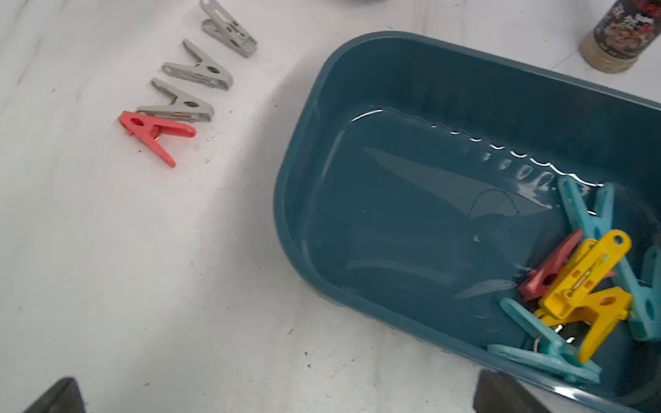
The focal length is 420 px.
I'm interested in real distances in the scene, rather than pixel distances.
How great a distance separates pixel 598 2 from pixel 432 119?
202mm

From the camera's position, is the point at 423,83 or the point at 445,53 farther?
the point at 423,83

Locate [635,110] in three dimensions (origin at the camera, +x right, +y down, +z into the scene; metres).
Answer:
(0.169, -0.053, 0.259)

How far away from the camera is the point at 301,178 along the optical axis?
9.93 inches

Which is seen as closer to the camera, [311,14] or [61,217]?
[61,217]

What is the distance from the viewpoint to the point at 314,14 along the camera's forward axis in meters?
0.340

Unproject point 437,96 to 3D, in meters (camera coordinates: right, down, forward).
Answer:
(0.071, -0.072, 0.295)

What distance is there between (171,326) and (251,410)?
0.062 metres

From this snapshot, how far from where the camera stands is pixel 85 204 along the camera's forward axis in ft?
0.857

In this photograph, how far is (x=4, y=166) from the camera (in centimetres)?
26.2

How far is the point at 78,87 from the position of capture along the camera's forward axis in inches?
11.43

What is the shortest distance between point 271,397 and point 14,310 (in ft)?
0.524

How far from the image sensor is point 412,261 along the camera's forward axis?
0.906 ft

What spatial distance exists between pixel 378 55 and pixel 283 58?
0.283 ft

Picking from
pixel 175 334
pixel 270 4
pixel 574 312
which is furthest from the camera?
pixel 270 4

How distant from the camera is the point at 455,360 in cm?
26.3

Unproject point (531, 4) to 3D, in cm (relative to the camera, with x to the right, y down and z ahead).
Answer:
(17.1, -16.6, 37.3)

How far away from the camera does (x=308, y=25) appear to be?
1.100 feet

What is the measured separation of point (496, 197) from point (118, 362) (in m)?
0.254

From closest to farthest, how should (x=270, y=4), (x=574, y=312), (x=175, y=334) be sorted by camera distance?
(x=175, y=334), (x=574, y=312), (x=270, y=4)

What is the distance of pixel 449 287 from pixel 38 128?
0.978 feet

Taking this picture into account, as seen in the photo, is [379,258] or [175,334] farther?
[379,258]

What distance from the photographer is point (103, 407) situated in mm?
227
